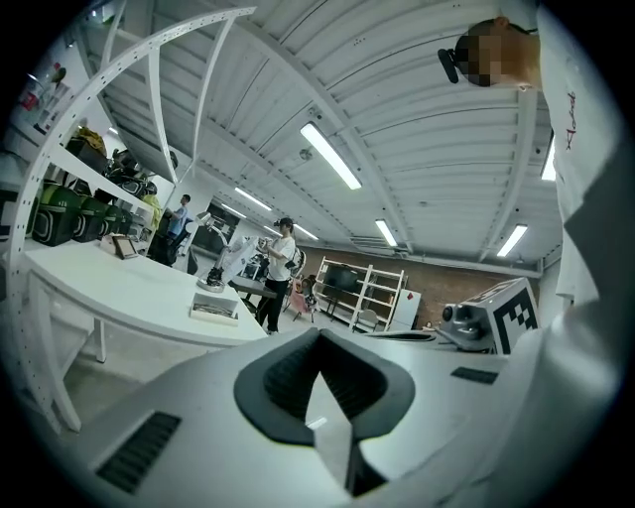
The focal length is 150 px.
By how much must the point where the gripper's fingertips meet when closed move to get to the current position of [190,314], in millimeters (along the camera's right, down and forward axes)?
(-397, 138, 250)

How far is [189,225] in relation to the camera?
54.3 cm

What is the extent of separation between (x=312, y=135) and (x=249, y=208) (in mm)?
4151

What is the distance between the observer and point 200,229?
430.1 cm

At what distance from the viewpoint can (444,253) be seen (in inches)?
142.36

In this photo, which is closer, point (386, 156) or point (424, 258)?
point (386, 156)

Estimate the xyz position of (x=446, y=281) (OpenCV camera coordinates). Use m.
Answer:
(3.670, 0.824, 3.388)

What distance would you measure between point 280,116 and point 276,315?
2828mm

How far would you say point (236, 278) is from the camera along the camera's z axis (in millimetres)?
1735

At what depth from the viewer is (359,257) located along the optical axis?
17.237 ft

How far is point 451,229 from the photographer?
2.58m

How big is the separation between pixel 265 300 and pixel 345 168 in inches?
82.36

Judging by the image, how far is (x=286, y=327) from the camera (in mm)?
2608

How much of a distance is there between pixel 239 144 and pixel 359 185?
2.36 meters

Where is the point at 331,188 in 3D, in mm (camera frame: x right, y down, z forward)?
(324, -1358, 3008)

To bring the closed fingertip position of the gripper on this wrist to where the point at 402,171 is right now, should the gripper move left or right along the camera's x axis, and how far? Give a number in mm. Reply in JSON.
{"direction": "right", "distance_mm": 1284}

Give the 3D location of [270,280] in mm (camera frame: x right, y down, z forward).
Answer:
(-648, 397, 2029)

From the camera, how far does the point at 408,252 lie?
406.8 cm

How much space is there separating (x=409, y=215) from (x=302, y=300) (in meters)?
2.96

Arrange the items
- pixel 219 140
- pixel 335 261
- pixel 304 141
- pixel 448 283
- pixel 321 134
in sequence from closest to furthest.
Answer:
1. pixel 321 134
2. pixel 304 141
3. pixel 219 140
4. pixel 448 283
5. pixel 335 261

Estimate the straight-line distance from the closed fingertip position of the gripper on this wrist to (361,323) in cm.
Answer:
407.7

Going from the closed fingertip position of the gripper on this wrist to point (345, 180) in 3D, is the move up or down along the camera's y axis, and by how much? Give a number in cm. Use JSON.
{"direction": "up", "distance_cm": 112.3}

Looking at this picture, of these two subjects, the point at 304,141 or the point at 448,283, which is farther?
the point at 448,283

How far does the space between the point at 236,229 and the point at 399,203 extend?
5.05m

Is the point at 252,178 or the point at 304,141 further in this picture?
the point at 252,178

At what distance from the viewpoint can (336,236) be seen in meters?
5.19

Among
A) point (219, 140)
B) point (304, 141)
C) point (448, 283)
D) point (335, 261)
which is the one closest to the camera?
point (304, 141)
